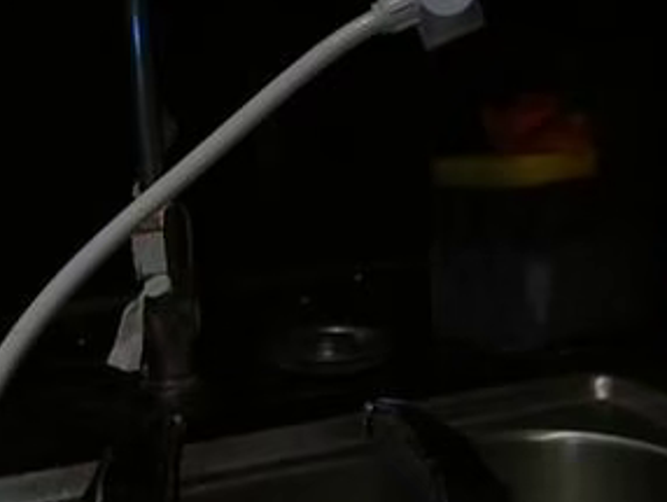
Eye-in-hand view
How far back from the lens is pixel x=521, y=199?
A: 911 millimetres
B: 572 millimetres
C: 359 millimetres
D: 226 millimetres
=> B: 572 millimetres
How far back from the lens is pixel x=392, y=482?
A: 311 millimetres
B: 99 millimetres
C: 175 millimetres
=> B: 99 millimetres
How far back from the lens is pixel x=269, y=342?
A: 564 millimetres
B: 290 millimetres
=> A: 564 millimetres
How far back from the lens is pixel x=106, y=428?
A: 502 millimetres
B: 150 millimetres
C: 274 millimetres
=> A: 502 millimetres
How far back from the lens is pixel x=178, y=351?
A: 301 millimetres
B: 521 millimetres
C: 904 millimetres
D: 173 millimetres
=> B: 521 millimetres
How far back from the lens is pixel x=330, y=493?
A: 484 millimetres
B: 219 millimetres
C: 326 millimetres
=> A: 484 millimetres
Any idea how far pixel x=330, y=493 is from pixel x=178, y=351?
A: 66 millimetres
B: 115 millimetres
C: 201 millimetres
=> B: 115 millimetres
